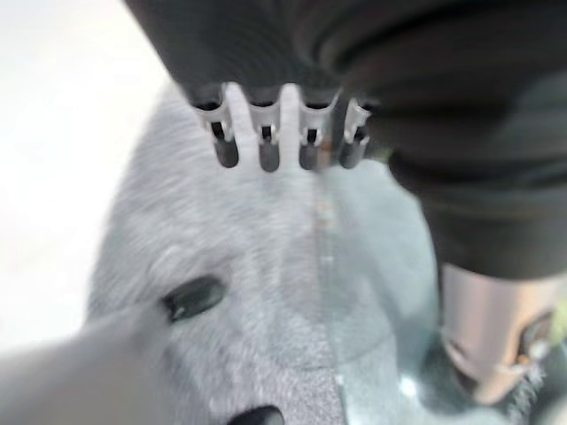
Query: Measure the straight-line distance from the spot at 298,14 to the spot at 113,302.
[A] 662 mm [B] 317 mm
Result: [A] 662 mm
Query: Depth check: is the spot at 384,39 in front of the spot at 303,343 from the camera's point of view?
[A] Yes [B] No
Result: [A] Yes
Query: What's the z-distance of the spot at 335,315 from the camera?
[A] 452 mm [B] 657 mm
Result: [B] 657 mm
